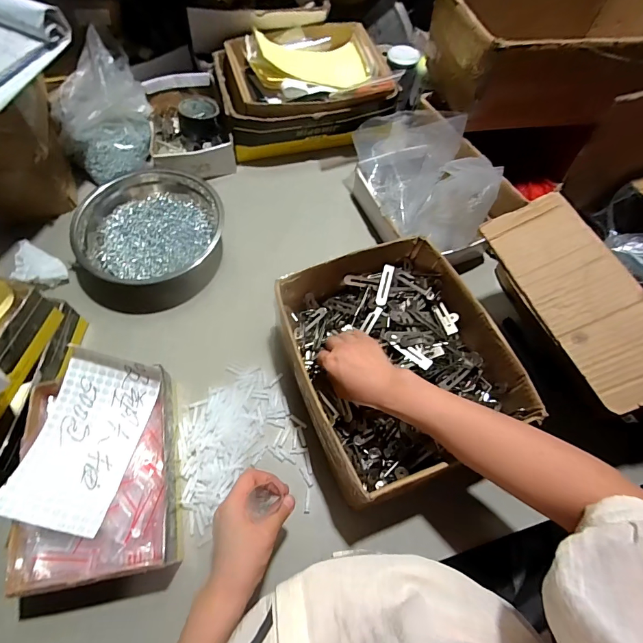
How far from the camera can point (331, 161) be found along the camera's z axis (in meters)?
0.827

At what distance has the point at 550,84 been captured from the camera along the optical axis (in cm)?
63.2

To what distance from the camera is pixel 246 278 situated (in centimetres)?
66.2

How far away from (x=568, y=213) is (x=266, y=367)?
47.0 centimetres

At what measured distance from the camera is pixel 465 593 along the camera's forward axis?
35.7 centimetres

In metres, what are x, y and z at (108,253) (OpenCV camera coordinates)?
(-0.370, -0.116, 0.648)

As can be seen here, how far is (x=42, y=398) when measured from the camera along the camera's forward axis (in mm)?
491

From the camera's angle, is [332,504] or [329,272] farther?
[329,272]

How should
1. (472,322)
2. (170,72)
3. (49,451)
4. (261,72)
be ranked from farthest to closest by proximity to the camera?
(170,72) → (261,72) → (472,322) → (49,451)

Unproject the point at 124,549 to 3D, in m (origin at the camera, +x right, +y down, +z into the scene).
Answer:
(-0.238, 0.275, 0.434)

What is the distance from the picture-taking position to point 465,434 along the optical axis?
0.405 m

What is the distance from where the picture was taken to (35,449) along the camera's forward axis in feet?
1.472

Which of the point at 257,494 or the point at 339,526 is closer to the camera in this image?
the point at 257,494

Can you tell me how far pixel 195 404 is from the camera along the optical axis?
0.560 metres

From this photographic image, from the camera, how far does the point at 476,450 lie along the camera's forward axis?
0.398 m

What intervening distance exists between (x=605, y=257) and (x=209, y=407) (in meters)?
0.560

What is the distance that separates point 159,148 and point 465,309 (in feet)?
2.211

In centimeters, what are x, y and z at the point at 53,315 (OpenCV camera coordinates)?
(-37.6, -0.7, 51.7)

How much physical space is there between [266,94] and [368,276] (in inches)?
17.25

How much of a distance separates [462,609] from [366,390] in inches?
8.94

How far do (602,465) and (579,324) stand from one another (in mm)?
183

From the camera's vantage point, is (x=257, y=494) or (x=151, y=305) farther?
(x=151, y=305)

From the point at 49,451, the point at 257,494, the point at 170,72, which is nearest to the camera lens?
the point at 257,494
